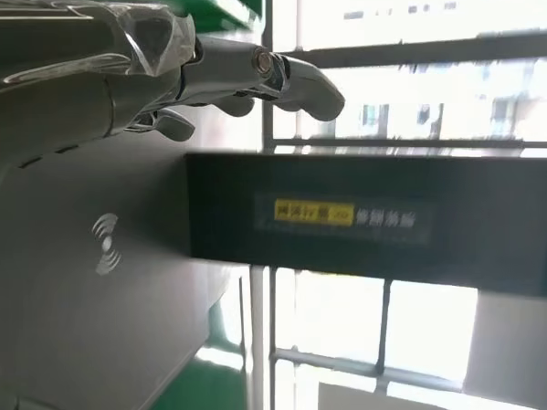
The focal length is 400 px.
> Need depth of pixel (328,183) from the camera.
467 mm.
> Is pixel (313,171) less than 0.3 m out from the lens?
Nope.
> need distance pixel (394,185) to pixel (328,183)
73 mm.
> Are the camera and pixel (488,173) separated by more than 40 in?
Nope.
